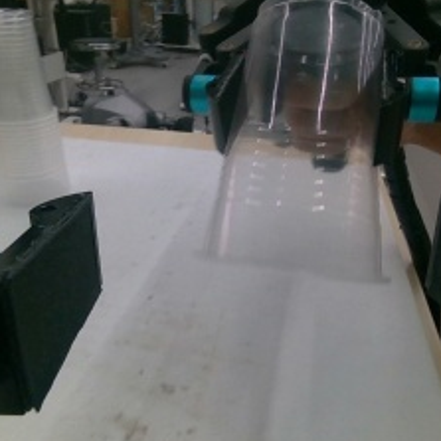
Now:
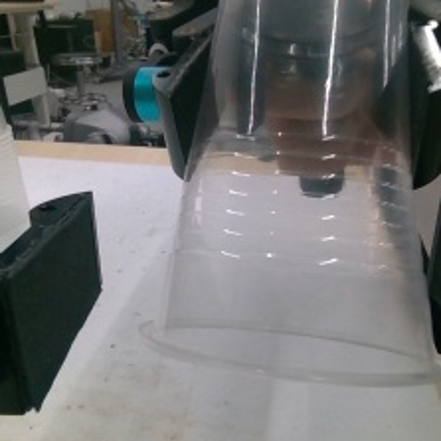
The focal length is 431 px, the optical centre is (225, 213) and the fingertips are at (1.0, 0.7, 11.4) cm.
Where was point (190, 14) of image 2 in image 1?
[229, 31]
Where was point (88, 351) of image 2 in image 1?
[126, 301]
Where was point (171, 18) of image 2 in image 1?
[214, 33]
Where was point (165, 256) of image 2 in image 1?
[192, 226]
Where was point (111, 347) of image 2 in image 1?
[148, 298]
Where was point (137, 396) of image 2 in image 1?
[173, 335]
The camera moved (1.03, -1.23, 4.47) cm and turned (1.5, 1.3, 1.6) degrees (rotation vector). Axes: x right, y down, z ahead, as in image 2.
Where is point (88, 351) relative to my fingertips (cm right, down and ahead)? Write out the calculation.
Same point in image 1: (126, 301)
Lens distortion: small
Corrected for the turn = (126, 301) rotated by (-1.5, -1.3, -1.6) degrees = (118, 316)
Disparity in y = 316 - 351 = -35 px
Pixels from centre = 316 - 213 = 103 px
Depth = (focal length × move down - pixels from centre × move ahead) / disparity = (431 × (-1.23) - 103 × 4.47) / (-35) = (-530.13 - 460.41) / (-35) = -990.54 / (-35) = 28.3 cm
Right of the camera = (x - centre x) × depth / focal length = (88 - 225) × 28.3 / 431 = -9.0 cm
Down from the camera = (y - centre y) × depth / focal length = (351 - 213) × 28.3 / 431 = 9.1 cm
Offset = (right, down, depth) - fingertips = (-9.0, 9.1, 28.3) - (1.0, 0.7, 11.4) = (-10.0, 8.4, 16.9) cm
Is that point where the fingertips would close? no
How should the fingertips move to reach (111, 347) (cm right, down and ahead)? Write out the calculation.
Same point in image 1: (148, 298)
Lens distortion: small
Corrected for the turn = (148, 298) rotated by (-1.5, -1.3, -1.6) degrees = (140, 312)
Disparity in y = 312 - 347 = -35 px
Pixels from centre = 312 - 213 = 99 px
Depth = (focal length × move down - pixels from centre × move ahead) / disparity = (431 × (-1.23) - 99 × 4.47) / (-35) = (-530.13 - 442.53) / (-35) = -972.66 / (-35) = 27.8 cm
Right of the camera = (x - centre x) × depth / focal length = (111 - 225) × 27.8 / 431 = -7.4 cm
Down from the camera = (y - centre y) × depth / focal length = (347 - 213) × 27.8 / 431 = 8.6 cm
Offset = (right, down, depth) - fingertips = (-7.4, 8.6, 27.8) - (1.0, 0.7, 11.4) = (-8.4, 7.9, 16.4) cm
Is that point where the fingertips would close? no
